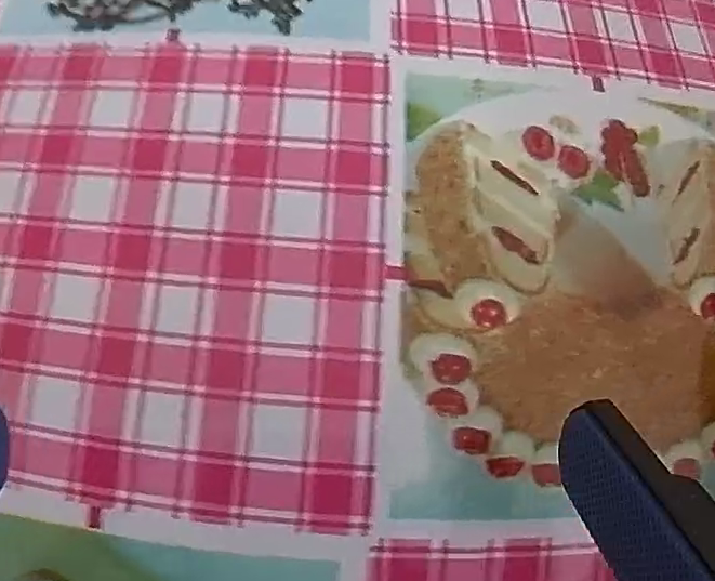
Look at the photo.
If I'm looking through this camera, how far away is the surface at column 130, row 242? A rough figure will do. ~16 cm
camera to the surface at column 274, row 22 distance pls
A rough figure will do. ~18 cm
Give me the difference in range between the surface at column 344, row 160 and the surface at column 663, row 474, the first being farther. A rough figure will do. ~8 cm
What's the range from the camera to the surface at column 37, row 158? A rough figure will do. ~16 cm
